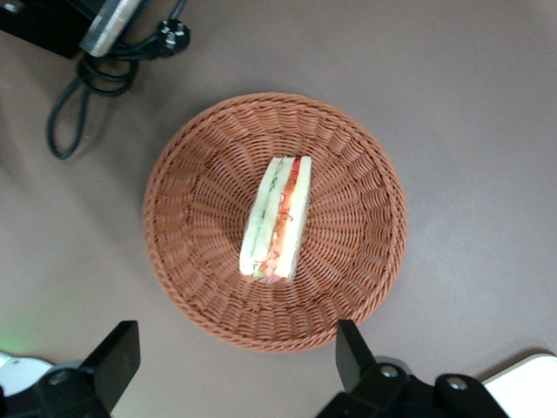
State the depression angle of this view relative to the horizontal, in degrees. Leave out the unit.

81

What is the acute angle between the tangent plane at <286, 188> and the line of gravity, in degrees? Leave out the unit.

45

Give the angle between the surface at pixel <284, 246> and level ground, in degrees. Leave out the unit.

46

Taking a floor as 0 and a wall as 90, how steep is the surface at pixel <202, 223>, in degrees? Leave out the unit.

4

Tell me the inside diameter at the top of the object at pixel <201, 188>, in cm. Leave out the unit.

27.4

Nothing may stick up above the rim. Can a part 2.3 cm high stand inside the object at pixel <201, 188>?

yes

